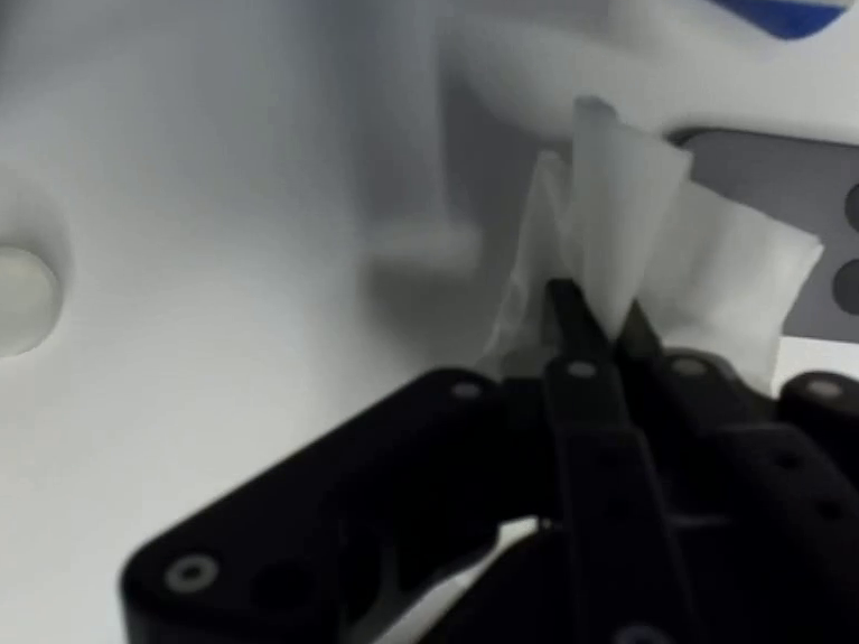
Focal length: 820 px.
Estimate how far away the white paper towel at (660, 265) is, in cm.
17.1
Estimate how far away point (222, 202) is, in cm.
19.0
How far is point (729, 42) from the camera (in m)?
0.193
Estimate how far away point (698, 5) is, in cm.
19.2
